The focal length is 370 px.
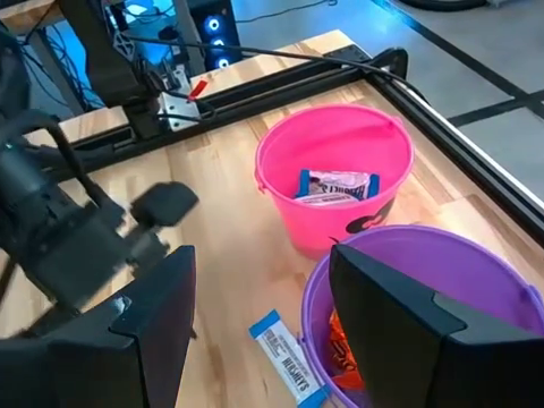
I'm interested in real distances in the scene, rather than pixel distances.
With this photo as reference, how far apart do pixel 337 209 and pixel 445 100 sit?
1.829 metres

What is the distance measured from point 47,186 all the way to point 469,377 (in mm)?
240

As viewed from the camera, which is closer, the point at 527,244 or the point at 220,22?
the point at 527,244

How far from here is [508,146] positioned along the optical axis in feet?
5.332

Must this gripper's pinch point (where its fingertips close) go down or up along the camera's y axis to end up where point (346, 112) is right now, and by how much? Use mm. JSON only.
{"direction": "up", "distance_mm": 116}

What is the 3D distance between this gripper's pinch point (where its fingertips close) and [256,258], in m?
0.321

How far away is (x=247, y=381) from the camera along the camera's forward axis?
341 mm

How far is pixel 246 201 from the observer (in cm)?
48.8

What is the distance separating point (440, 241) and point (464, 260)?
0.020m

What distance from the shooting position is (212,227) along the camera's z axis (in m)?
0.467

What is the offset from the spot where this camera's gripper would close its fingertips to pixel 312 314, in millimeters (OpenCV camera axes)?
(29, 62, 162)

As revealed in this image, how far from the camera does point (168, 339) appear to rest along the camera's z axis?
0.072 metres

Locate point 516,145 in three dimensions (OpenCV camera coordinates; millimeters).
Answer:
(1010, -243, 1624)

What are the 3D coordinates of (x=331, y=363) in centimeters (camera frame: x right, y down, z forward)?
(4.6, 12.6, 29.7)

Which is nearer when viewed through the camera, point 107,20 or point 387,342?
point 387,342

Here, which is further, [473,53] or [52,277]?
[473,53]

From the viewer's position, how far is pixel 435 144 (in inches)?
19.83

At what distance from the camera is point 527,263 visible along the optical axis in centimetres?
38.2

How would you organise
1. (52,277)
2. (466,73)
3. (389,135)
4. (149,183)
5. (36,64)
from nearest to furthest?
(52,277)
(389,135)
(149,183)
(36,64)
(466,73)

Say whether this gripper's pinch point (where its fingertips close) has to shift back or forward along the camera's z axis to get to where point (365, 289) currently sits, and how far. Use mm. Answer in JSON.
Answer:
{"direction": "back", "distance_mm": 22}

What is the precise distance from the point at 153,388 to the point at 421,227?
262 millimetres

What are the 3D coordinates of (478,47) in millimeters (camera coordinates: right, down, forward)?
(1148, -877, 2158)

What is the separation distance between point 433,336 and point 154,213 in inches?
8.99

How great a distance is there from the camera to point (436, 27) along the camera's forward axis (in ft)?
7.758

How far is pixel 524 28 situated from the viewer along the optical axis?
2.210m

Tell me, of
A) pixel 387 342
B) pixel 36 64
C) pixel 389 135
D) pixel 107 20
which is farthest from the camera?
pixel 36 64

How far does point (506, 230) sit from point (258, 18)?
2911 millimetres
